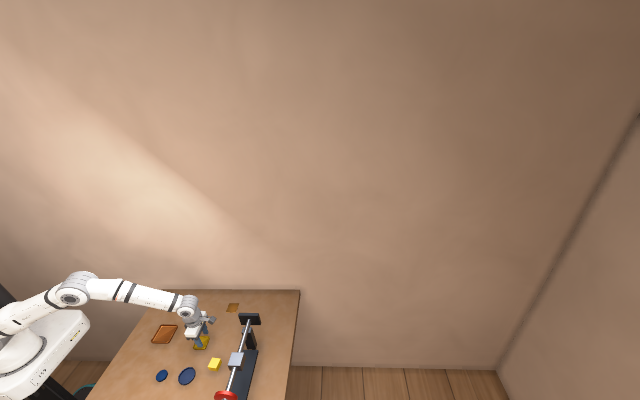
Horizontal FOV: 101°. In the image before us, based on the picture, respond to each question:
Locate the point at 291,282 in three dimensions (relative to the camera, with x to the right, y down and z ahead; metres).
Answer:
(-0.154, 0.445, 1.425)

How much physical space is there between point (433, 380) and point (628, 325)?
1.148m

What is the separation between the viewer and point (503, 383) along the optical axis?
1.692 meters

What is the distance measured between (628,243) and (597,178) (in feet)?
0.837

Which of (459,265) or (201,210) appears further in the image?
(459,265)

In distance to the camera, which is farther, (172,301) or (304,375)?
(304,375)

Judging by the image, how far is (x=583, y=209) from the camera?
3.617 feet

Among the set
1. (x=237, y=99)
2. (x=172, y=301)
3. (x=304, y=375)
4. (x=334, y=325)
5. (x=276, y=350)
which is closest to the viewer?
(x=237, y=99)

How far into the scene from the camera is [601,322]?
104.5 cm

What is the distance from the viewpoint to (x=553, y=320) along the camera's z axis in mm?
1281

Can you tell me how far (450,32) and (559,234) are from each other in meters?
1.012

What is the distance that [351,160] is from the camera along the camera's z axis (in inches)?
40.94

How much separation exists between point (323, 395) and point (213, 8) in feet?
6.846

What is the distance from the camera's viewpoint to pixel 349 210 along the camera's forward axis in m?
1.163

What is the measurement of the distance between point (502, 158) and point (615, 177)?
409 millimetres

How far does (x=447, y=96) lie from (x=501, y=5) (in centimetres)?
26.7

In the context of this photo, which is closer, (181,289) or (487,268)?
(487,268)

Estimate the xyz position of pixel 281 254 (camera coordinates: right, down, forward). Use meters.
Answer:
(-0.193, 0.273, 1.321)

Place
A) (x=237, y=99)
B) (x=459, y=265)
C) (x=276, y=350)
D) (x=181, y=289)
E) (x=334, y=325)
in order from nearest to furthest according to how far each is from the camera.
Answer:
(x=237, y=99), (x=276, y=350), (x=459, y=265), (x=181, y=289), (x=334, y=325)

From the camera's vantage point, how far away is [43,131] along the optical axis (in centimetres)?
104.1

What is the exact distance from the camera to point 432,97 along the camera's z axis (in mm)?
905

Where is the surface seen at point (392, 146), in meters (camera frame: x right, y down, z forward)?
(0.275, -0.203, 1.002)

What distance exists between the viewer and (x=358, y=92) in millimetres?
908
